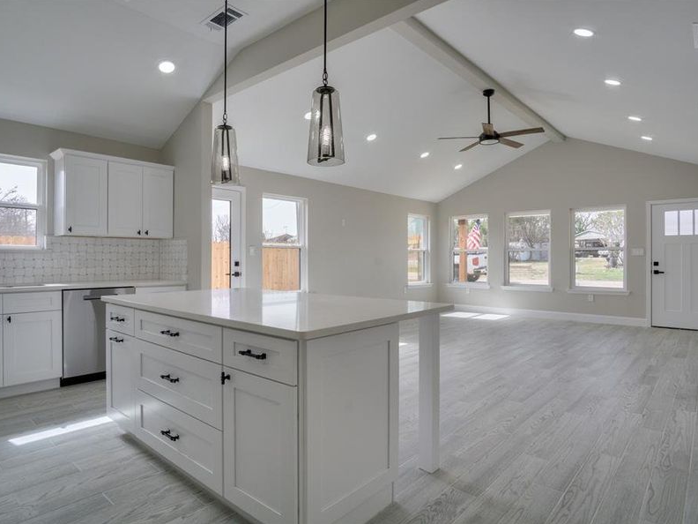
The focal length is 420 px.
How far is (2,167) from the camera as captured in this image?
3860 mm

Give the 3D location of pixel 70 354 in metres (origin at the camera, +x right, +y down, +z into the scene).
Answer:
(-2.52, 0.83, 3.76)

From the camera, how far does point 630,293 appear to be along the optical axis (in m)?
7.07

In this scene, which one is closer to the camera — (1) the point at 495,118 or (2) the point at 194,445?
(2) the point at 194,445

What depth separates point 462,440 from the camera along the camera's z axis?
2673mm

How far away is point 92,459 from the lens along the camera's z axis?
7.95ft

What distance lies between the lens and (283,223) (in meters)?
6.40

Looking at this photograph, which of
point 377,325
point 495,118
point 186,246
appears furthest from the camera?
point 495,118

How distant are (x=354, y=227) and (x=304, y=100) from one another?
306 cm

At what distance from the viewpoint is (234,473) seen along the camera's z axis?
5.95 ft

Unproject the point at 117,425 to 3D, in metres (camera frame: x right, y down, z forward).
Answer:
(-1.59, 1.12, 2.88)

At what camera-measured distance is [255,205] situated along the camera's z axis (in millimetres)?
5854

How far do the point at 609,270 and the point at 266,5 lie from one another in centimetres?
699

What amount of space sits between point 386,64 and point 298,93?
98 centimetres

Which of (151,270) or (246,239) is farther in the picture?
(246,239)

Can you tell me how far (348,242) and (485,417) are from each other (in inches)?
182

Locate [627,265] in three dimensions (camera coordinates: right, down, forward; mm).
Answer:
(4688, 52, 7139)

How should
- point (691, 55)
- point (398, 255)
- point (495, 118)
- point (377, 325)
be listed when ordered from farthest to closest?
point (398, 255)
point (495, 118)
point (691, 55)
point (377, 325)

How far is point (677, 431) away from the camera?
2.79m

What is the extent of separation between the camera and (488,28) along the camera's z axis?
3724mm

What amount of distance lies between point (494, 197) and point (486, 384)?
5619 mm

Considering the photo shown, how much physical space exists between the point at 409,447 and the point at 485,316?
19.8 ft

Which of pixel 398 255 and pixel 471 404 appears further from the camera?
pixel 398 255
